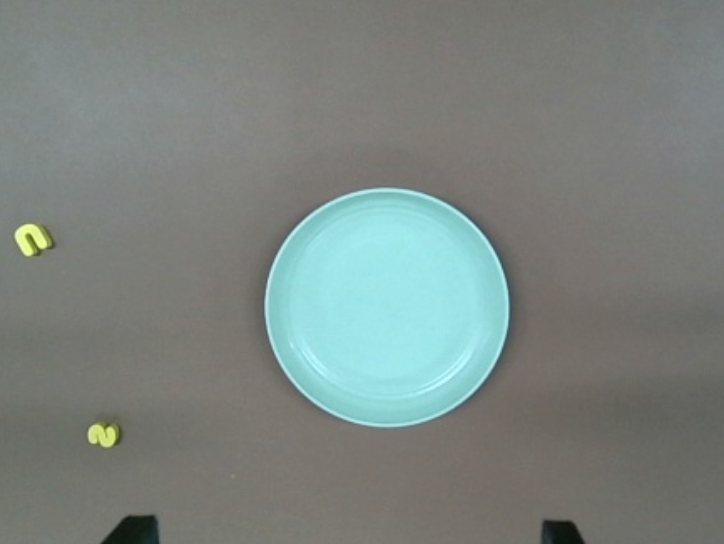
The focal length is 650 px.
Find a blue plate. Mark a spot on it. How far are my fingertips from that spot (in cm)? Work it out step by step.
Where the fingertips would meet: pixel (356, 534), depth ≈ 16.4 cm
Blue plate: pixel (385, 297), depth ≈ 54.4 cm
Forward = object depth − fingertip depth = 54.4 − 16.4 = 38.0 cm
Right of the fingertips ≈ 0.0 cm
Down from the fingertips ≈ -6.1 cm
Distance = √(forward² + right² + down²) = √(38.0² + 0.0² + (-6.1)²) = 38.5 cm
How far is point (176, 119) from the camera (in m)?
0.53
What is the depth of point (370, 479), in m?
0.58
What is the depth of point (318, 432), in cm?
57.5
